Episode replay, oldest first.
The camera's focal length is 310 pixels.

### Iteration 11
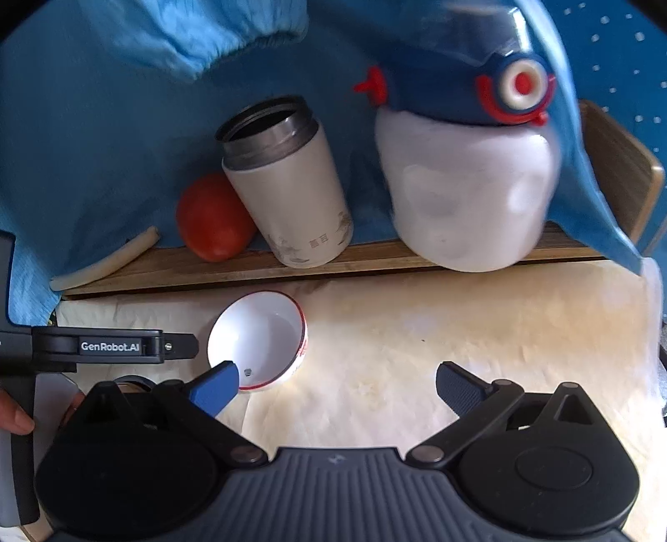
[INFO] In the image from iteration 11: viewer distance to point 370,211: 204 millimeters

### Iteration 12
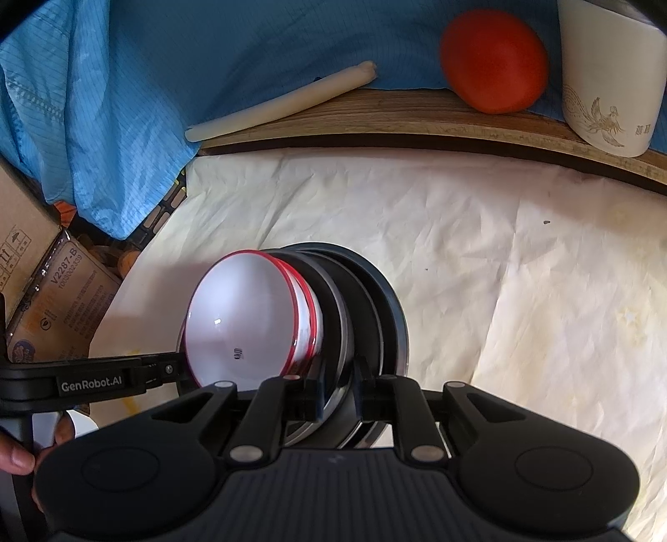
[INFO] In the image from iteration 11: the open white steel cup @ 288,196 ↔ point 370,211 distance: 68 millimeters
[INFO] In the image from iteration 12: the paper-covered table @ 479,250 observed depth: 182 millimeters
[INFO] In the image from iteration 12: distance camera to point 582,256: 148 millimeters
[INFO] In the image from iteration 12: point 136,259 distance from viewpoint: 316 millimeters
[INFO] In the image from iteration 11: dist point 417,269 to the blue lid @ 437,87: 144 millimeters
